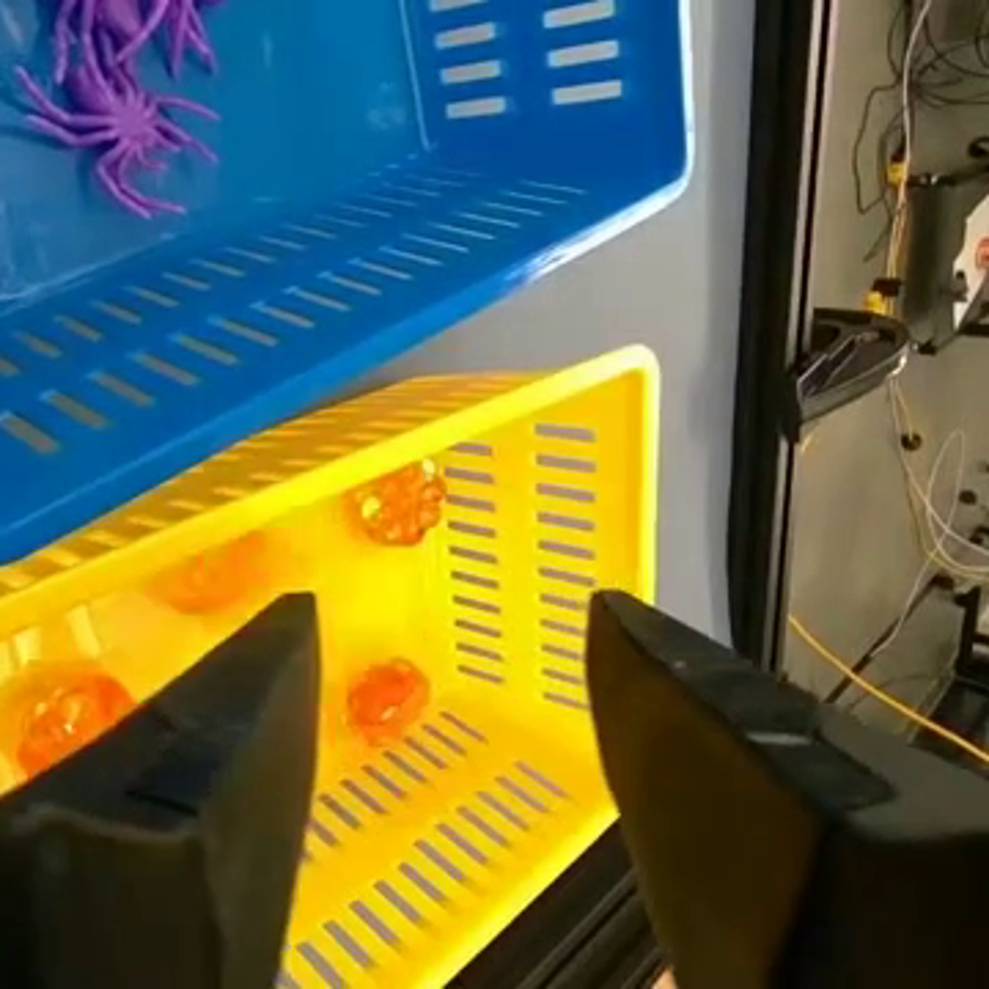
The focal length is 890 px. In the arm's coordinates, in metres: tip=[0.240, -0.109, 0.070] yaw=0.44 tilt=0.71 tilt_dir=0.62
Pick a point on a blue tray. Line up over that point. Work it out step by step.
Blue tray: pixel (64, 342)
Going straight down, the gripper lands at: (151, 508)
Gap right in the picture ~ -0.022 m
Gap up in the picture ~ 0.033 m
Picture right, in the arm's axes = (cos(yaw), sin(yaw)) = (cos(0.44), sin(0.44)) = (0.905, 0.426)
Picture up, in the arm's axes = (-sin(yaw), cos(yaw)) = (-0.426, 0.905)
Move = gap right * picture right + gap up * picture up = -0.022 * (0.905, 0.426) + 0.033 * (-0.426, 0.905) = (-0.034, 0.020) m
New position = tip + move = (0.240, -0.109) + (-0.034, 0.020) = (0.206, -0.089) m
Distance to move = sqrt((-0.034)**2 + 0.020**2) = 0.039 m
Lined up already (within 0.02 m)? 0.039 >= 0.02, so no
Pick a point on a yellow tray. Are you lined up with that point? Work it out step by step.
Yellow tray: pixel (462, 811)
Going straight down, the gripper lands at: (151, 508)
Gap right in the picture ~ 0.061 m
Gap up in the picture ~ -0.079 m
Picture right, in the arm's axes = (cos(yaw), sin(yaw)) = (cos(0.44), sin(0.44)) = (0.905, 0.426)
Picture up, in the arm's axes = (-sin(yaw), cos(yaw)) = (-0.426, 0.905)
Move = gap right * picture right + gap up * picture up = 0.061 * (0.905, 0.426) + (-0.079) * (-0.426, 0.905) = (0.089, -0.046) m
New position = tip + move = (0.240, -0.109) + (0.089, -0.046) = (0.329, -0.155) m
Distance to move = sqrt(0.089**2 + (-0.046)**2) = 0.100 m
Lined up (within 0.02 m)? 0.100 >= 0.02, so no
